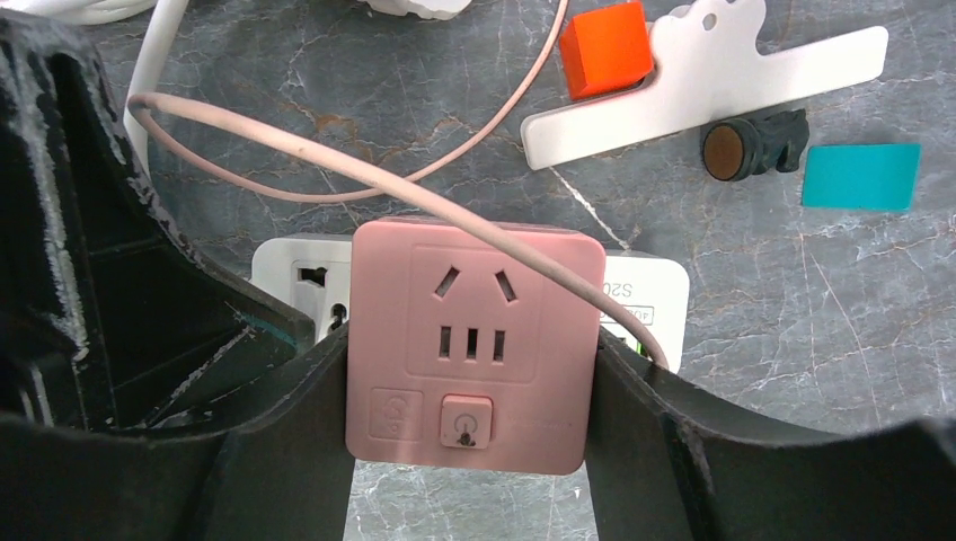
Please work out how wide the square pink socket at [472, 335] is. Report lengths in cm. 5.8 centimetres
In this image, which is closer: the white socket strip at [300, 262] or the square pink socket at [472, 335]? The square pink socket
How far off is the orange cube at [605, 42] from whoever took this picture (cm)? 17.2 centimetres
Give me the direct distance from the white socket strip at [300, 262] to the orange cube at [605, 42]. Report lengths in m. 0.133 metres
